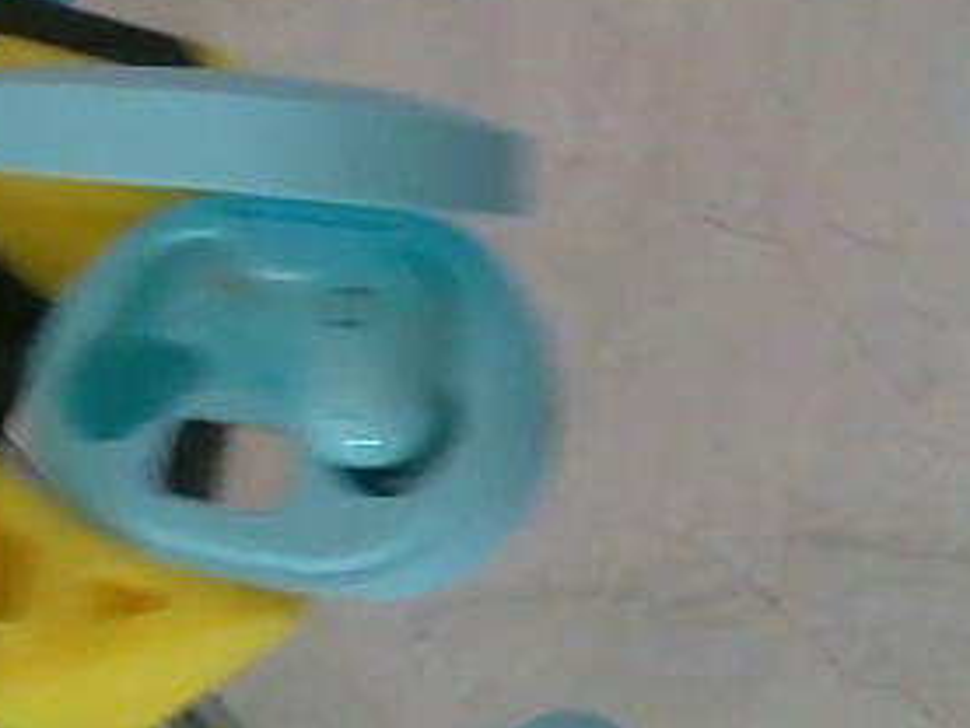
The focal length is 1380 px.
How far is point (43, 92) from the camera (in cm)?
11.8
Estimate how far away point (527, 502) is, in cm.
13.1
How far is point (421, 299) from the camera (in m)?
0.131
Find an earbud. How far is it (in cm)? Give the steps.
Position in the image: (372, 407)
Opposite edges: (371, 278), (371, 470)
Apparent span = 470 - 278 = 192 px
Physical span ≈ 1.8 cm
Depth = focal length · physical span / apparent span = 1380 · 1.8 / 192 = 12.9 cm
